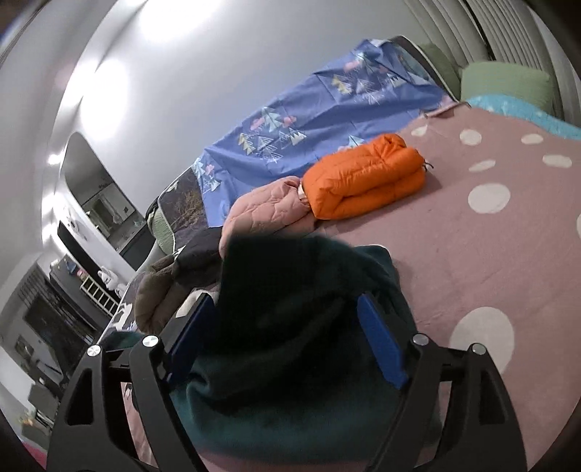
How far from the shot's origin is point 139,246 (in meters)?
2.975

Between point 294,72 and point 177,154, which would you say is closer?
point 294,72

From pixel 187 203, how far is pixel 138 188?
2.667ft

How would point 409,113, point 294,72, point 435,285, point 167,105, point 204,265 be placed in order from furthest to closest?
point 167,105 → point 294,72 → point 409,113 → point 204,265 → point 435,285

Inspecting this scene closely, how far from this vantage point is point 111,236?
2.833m

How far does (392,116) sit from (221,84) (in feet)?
3.416

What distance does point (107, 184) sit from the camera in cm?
280.5

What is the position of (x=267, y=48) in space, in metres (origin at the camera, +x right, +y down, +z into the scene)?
(-0.129, -1.122, 0.976)

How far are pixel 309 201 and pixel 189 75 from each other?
1422 mm

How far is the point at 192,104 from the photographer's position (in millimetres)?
1223

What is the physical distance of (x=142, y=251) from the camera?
9.843 ft

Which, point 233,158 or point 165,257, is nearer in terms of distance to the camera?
point 165,257

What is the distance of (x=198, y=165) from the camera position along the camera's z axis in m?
1.311

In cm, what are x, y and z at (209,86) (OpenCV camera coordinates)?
(-51.5, -97.2, 114.4)

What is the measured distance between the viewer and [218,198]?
124.7 cm

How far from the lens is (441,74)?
28.41 inches

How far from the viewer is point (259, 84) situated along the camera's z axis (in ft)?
3.634

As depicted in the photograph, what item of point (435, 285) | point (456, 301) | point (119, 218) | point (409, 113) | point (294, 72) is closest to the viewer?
point (456, 301)

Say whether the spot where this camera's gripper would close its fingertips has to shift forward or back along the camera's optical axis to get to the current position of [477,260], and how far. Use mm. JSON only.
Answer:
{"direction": "forward", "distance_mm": 52}

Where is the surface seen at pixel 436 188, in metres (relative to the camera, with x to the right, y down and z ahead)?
(0.257, -0.083, 0.317)

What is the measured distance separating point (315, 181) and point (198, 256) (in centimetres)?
33.1

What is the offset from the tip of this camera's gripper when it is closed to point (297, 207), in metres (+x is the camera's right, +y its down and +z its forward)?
(0.015, -0.092, 0.299)

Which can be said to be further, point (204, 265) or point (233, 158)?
point (233, 158)

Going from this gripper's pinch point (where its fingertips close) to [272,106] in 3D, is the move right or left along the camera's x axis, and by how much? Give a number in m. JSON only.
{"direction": "left", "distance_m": 0.086}

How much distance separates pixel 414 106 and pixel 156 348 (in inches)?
46.11

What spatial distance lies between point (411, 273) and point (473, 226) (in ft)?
0.354

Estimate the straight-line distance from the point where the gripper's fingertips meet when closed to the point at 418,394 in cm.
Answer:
9.3
